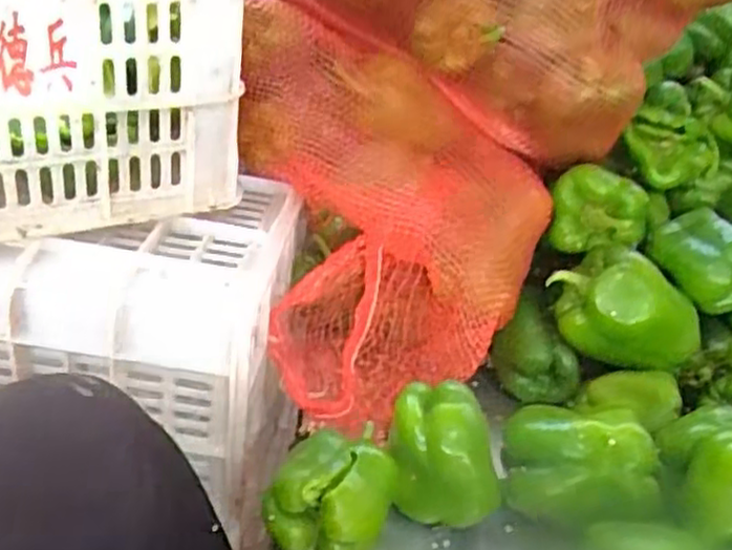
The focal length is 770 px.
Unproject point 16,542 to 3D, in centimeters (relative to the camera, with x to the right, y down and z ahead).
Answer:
(-19.0, 14.5, 42.0)

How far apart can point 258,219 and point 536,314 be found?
260mm

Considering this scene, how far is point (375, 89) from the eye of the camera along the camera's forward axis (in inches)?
29.71

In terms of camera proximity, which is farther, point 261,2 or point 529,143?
point 529,143

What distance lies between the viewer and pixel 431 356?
609 millimetres

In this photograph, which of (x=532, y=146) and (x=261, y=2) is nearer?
(x=261, y=2)

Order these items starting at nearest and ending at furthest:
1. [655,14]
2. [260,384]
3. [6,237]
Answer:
1. [6,237]
2. [260,384]
3. [655,14]

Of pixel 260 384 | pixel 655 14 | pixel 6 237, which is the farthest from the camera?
pixel 655 14

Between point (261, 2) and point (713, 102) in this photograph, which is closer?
point (261, 2)

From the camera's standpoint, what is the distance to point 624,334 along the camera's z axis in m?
0.650

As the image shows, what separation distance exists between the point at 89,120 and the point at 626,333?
45.4 centimetres

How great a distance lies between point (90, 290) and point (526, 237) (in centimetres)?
36.8

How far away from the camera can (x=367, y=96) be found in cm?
70.9

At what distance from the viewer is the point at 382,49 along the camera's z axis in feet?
2.411

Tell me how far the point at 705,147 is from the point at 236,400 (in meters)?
0.504

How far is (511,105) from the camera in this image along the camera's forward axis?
29.34 inches

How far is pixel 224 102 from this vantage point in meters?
0.592

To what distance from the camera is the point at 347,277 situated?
65.8 cm

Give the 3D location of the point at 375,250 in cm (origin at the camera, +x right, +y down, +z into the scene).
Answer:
(0.8, -2.1, 65.4)

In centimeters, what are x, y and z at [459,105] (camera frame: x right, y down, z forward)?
(9.2, -16.6, 75.9)

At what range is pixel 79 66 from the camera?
520 mm

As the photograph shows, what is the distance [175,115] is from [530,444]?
1.172ft

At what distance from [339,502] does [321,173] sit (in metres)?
0.281
